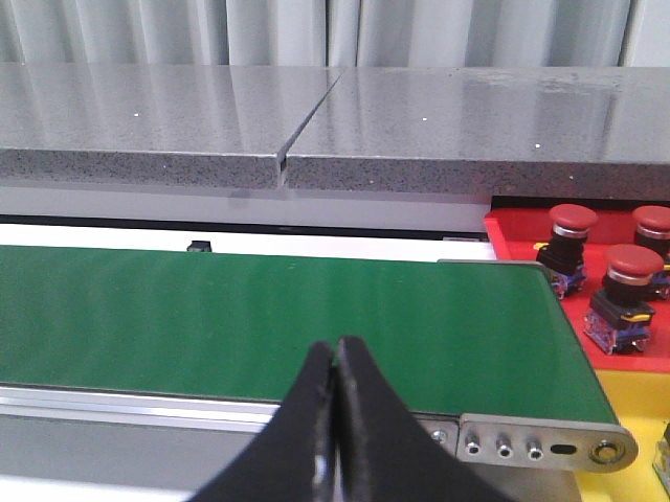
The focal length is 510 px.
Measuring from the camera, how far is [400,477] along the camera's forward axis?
0.211 feet

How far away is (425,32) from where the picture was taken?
1.090 m

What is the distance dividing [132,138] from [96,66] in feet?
2.110

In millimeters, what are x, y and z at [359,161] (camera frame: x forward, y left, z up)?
(530, -29, 80)

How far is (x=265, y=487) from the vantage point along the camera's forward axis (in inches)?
2.47

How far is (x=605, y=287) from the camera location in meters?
0.383

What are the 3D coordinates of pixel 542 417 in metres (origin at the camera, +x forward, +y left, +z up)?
(0.249, -0.101, -0.086)

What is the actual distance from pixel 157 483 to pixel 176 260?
0.155 metres

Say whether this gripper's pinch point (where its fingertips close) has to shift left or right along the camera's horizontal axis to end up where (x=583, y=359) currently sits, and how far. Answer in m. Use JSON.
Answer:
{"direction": "right", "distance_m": 0.136}

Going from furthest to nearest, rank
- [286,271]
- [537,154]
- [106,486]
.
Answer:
1. [537,154]
2. [286,271]
3. [106,486]

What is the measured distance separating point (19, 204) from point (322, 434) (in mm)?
665

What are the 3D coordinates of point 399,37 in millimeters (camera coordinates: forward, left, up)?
(1107, -144, 431)

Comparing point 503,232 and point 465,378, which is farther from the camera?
point 503,232

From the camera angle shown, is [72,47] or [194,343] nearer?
[194,343]

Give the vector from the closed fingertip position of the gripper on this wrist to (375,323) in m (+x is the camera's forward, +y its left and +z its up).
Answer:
(0.201, -0.024, -0.020)

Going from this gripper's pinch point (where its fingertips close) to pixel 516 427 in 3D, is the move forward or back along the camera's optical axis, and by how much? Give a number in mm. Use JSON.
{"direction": "forward", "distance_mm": 130}

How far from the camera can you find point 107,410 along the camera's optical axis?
27.3cm

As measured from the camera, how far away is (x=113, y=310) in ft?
1.097

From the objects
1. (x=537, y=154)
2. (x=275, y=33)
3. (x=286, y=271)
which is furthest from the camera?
(x=275, y=33)

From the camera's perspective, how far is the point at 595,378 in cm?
27.5

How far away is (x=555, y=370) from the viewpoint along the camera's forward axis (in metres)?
0.279

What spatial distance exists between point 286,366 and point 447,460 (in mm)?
223

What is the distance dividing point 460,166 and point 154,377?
35.9 centimetres

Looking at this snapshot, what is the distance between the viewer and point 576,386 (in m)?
0.268

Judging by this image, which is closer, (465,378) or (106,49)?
(465,378)

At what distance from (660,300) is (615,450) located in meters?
0.258

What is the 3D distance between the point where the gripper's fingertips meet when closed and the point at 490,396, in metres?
0.171
